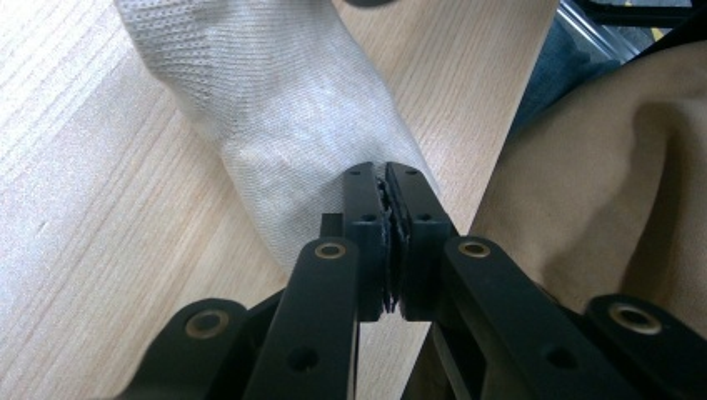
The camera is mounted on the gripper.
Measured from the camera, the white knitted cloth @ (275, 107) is eight centimetres away.
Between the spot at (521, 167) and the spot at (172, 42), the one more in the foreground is the spot at (172, 42).
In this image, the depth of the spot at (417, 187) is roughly eight centimetres.
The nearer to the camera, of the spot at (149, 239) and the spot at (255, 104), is the spot at (255, 104).
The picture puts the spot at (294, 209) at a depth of nine centimetres.
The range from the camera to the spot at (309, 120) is nine centimetres.
